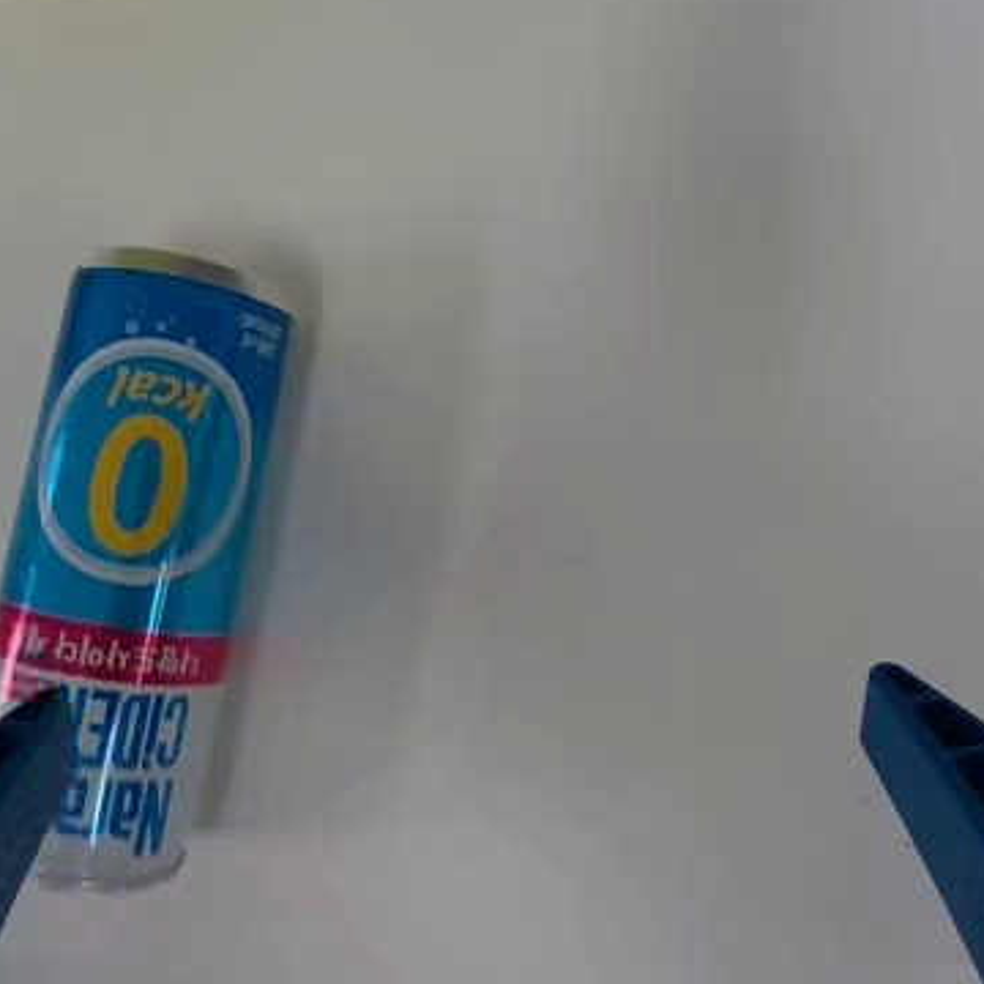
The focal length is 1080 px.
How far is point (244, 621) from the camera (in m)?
0.27
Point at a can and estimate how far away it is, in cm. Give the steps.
Location: (129, 553)
Edges: (61, 887), (195, 265)
Size in pixels = sqrt((195 - 61)**2 + (887 - 265)**2) = 636 px
Actual size ~ 13.1 cm
Distance = focal length * actual size / size in pixels = 1080 * 13.1 / 636 = 22.2 cm
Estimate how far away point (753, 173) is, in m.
0.25
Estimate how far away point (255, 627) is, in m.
0.26
